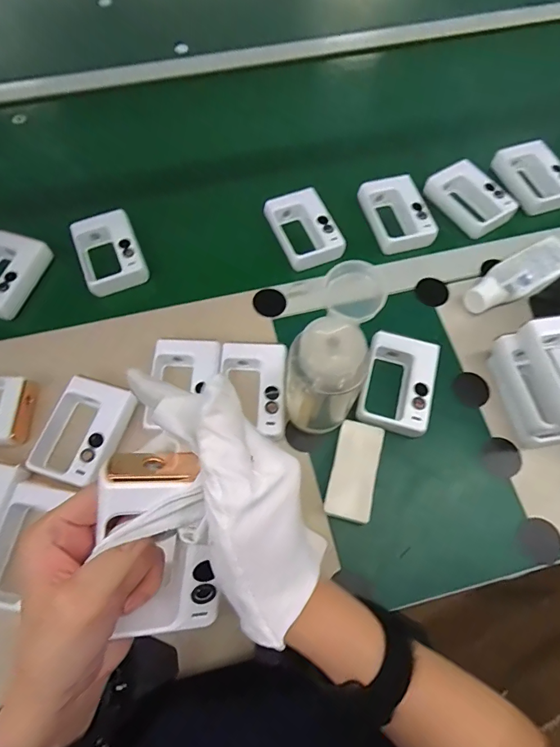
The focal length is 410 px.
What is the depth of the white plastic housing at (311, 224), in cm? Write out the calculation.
Edge pixels: (287, 194), (323, 264)
Real size: about 9.5 cm
Apparent size = sqrt((323 - 287)^2 + (264 - 194)^2) = 79 px
Depth = focal length * real size / apparent size = 410 * 9.5 / 79 = 49.3 cm
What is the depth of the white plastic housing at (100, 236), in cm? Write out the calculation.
Edge pixels: (97, 215), (122, 290)
Real size: about 9.4 cm
Apparent size = sqrt((122 - 97)^2 + (290 - 215)^2) = 79 px
Depth = focal length * real size / apparent size = 410 * 9.4 / 79 = 48.8 cm
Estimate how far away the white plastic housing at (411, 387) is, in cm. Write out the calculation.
Edge pixels: (411, 338), (389, 431)
Real size: about 9.6 cm
Apparent size = sqrt((411 - 389)^2 + (431 - 338)^2) = 96 px
Depth = focal length * real size / apparent size = 410 * 9.6 / 96 = 41.0 cm
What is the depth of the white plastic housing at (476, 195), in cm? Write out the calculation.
Edge pixels: (440, 170), (500, 226)
Real size: about 10.3 cm
Apparent size = sqrt((500 - 440)^2 + (226 - 170)^2) = 82 px
Depth = focal length * real size / apparent size = 410 * 10.3 / 82 = 51.5 cm
